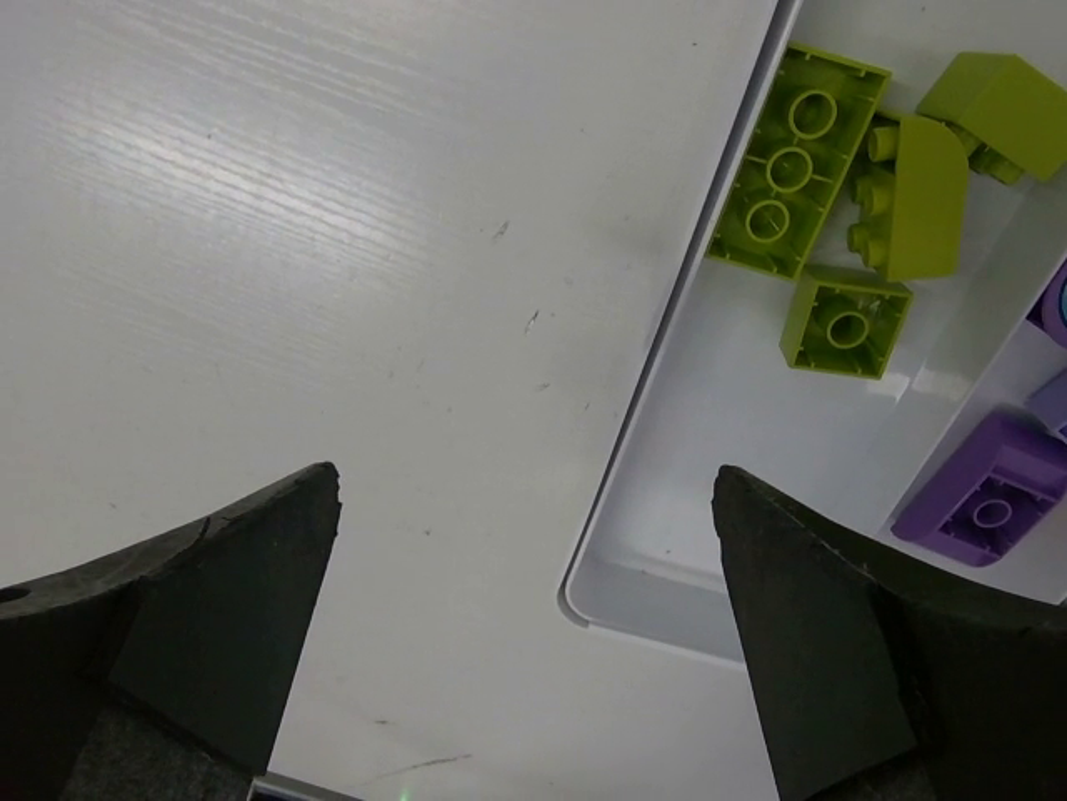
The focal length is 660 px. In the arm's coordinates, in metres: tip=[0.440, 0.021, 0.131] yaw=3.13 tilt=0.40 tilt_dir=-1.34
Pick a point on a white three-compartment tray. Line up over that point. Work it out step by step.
White three-compartment tray: pixel (842, 443)
Spot straight below the gripper: (566, 305)
Error right in the image ≈ 0.112 m
Error up in the image ≈ -0.053 m
Image right, in the arm's axes = (cos(yaw), sin(yaw)) = (cos(3.13), sin(3.13)) = (-1.000, 0.012)
Image up, in the arm's axes = (-sin(yaw), cos(yaw)) = (-0.012, -1.000)
Move = error right × image right + error up × image up = 0.112 × (-1.000, 0.012) + (-0.053) × (-0.012, -1.000) = (-0.111, 0.054) m
Target = tip + move = (0.440, 0.021) + (-0.111, 0.054) = (0.329, 0.075) m
Distance to move = √((-0.111)² + 0.054²) = 0.123 m
Lined up before moving (within 0.02 m)? 0.123 ≥ 0.02, so no
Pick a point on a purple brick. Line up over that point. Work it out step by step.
Purple brick: pixel (1002, 479)
Spot straight below the gripper: (566, 305)
Error right in the image ≈ 0.162 m
Error up in the image ≈ -0.051 m
Image right, in the arm's axes = (cos(yaw), sin(yaw)) = (cos(3.13), sin(3.13)) = (-1.000, 0.012)
Image up, in the arm's axes = (-sin(yaw), cos(yaw)) = (-0.012, -1.000)
Move = error right × image right + error up × image up = 0.162 × (-1.000, 0.012) + (-0.051) × (-0.012, -1.000) = (-0.161, 0.053) m
Target = tip + move = (0.440, 0.021) + (-0.161, 0.053) = (0.279, 0.074) m
Distance to move = √((-0.161)² + 0.053²) = 0.169 m
Lined up before moving (within 0.02 m)? 0.169 ≥ 0.02, so no
